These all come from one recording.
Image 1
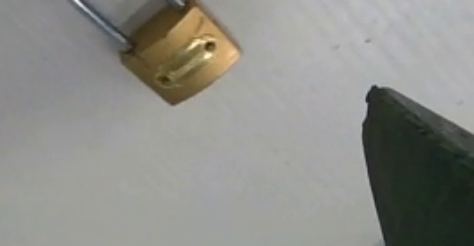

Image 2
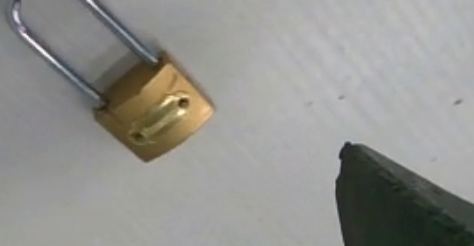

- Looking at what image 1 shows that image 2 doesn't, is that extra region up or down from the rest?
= down
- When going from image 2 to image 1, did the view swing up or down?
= down
